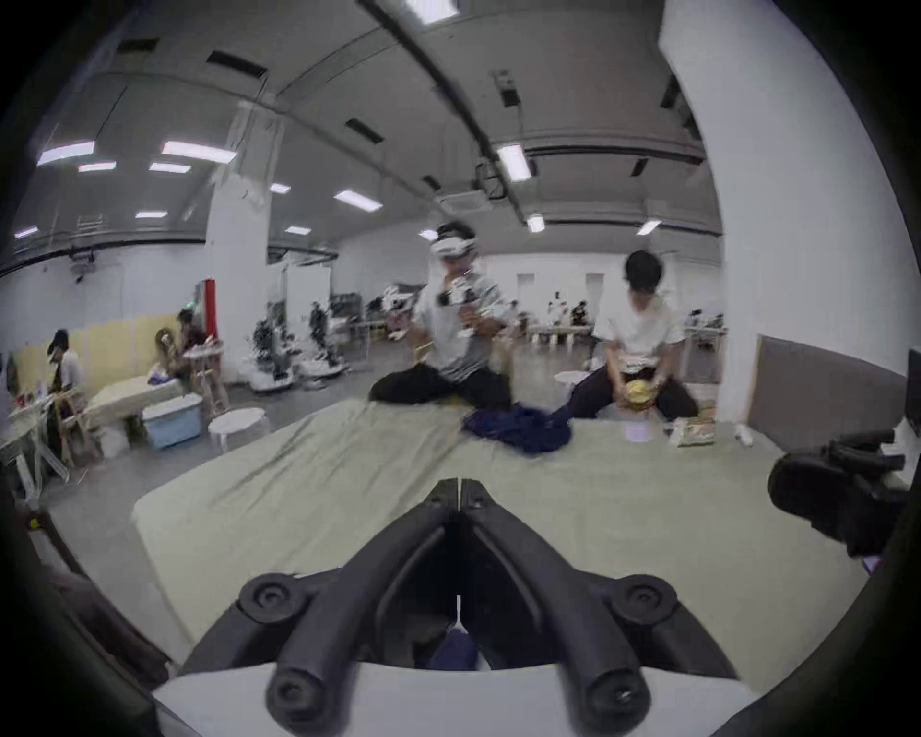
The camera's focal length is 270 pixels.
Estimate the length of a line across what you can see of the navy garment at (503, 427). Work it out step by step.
Actual span ≈ 36.8 cm
Opposite edges: (463, 424), (571, 433)
Apparent span = √((571 - 463)² + (433 - 424)²) = 108 px
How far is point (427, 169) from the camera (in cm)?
662.7
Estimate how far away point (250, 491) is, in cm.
53.2
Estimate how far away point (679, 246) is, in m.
6.605
